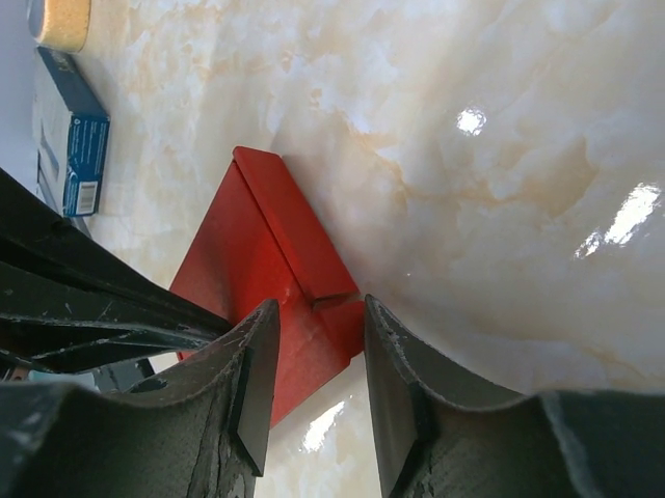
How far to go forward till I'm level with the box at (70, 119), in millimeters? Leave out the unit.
248
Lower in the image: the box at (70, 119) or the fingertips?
the fingertips
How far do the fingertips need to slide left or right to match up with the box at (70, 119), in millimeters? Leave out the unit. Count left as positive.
+234
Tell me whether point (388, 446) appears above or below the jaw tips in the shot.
below
